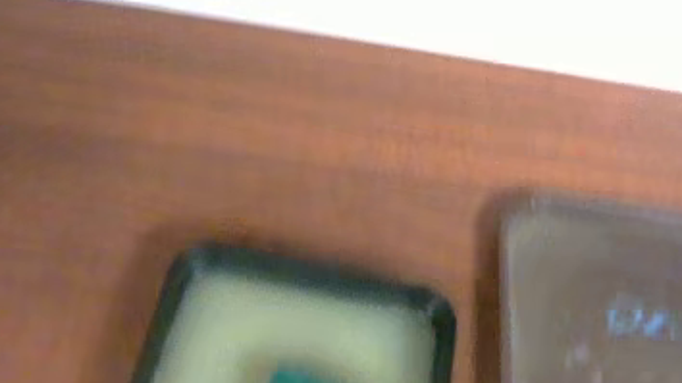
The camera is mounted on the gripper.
Going by depth from the camera, is the spot at (x=145, y=131) the nearer one relative to the spot at (x=49, y=281)? (Y/N)
Answer: N
Camera-to-spot at (x=255, y=355) range in millimetres? Tell me briefly.
Answer: Depth: 406 millimeters.
Distance of the spot at (x=18, y=18) from the lens in millimetres? Answer in a sentence.
Answer: The depth is 549 millimeters.
What's the depth of the spot at (x=261, y=231) in this frame in millimetres? Tell me briefly.
Answer: 460 millimeters.
Looking at this photo, what's the depth of the spot at (x=330, y=154) in millimetres? Tell me briefly.
Answer: 503 millimeters, roughly.
how far away is the spot at (x=619, y=360) from the camera in this shot
I need it in millimetres. Answer in a sentence.
Answer: I'd say 429 millimeters.
Distance of the spot at (x=49, y=281) relative to the spot at (x=261, y=231) in millimetres? Answer in a sentence.
Answer: It comes to 145 millimeters.
